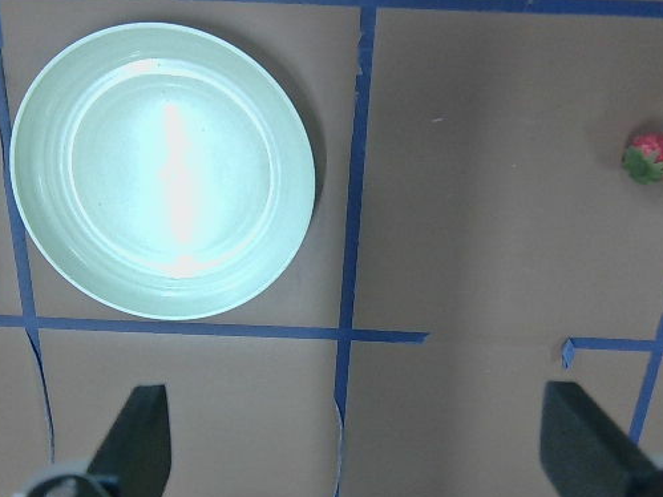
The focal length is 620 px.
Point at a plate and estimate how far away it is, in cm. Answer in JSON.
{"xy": [161, 161], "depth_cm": 41.7}
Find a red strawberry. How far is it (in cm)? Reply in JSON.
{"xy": [651, 156], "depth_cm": 39.0}
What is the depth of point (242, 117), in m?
0.403
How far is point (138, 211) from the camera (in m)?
0.429
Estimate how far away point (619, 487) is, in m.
0.108
